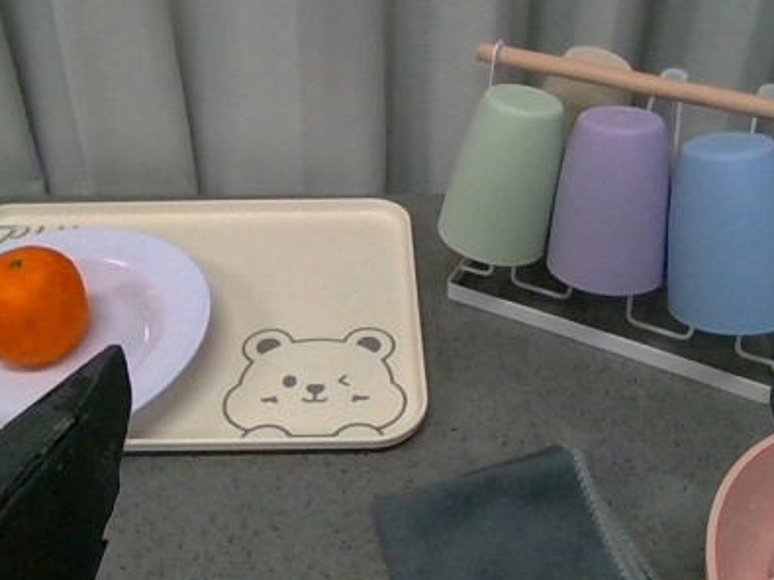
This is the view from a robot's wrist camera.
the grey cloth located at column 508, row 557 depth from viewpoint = 393 mm
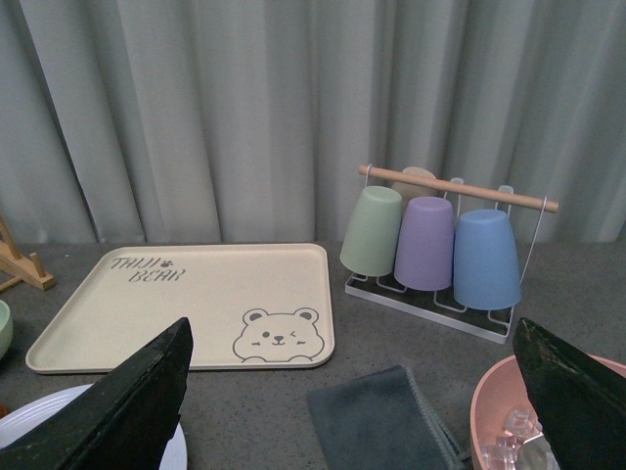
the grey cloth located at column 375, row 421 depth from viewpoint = 393 mm
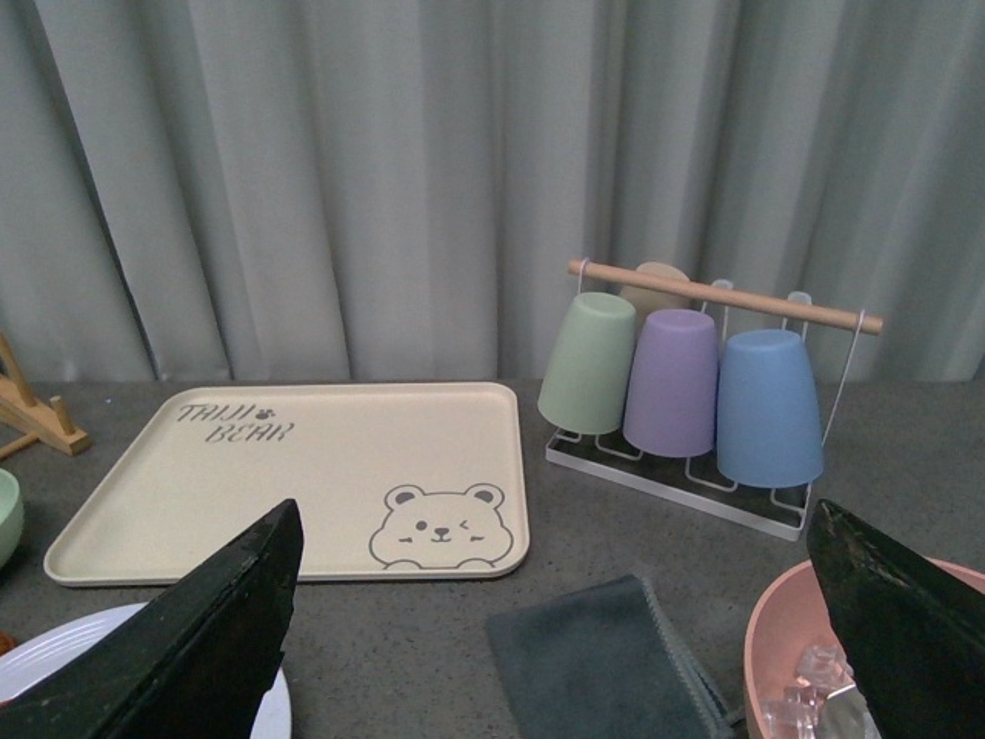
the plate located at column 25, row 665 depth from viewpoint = 377 mm
